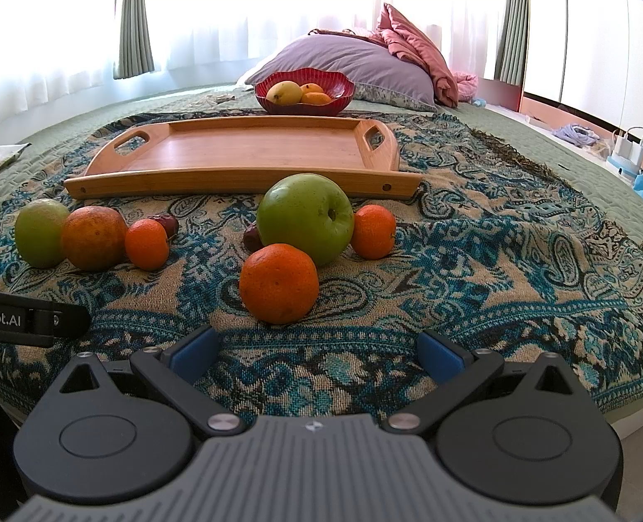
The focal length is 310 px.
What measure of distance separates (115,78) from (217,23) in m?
0.669

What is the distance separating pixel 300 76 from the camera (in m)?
0.645

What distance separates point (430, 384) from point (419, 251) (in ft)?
0.342

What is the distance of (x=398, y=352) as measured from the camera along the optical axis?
0.139 m

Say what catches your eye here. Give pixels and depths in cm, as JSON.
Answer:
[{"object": "red bowl", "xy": [305, 92], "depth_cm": 60.1}, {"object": "purple pillow", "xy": [352, 67], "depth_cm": 86.1}, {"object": "tangerine", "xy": [278, 283], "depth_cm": 14.3}, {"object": "empty wooden tray", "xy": [244, 154], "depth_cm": 34.1}, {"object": "green apple", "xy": [305, 218], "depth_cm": 16.5}]

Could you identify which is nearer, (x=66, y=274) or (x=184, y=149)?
(x=66, y=274)

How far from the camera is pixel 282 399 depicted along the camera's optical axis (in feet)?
0.386

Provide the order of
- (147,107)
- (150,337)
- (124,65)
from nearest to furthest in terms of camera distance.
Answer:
(150,337), (147,107), (124,65)

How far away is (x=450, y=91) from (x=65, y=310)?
3.860ft

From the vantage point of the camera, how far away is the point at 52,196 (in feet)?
0.928

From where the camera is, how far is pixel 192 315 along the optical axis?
0.154 m

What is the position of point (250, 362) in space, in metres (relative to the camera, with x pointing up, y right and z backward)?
(-0.046, -0.032, -0.133)

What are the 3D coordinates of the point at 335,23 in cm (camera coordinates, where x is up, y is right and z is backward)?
(127.4, 8.2, -129.9)

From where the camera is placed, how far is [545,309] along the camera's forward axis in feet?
0.511

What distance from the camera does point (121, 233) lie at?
17.5 cm

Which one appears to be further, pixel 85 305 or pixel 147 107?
pixel 147 107

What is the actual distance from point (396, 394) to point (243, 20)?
187.5cm

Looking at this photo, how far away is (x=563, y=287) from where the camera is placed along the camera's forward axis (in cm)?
17.3
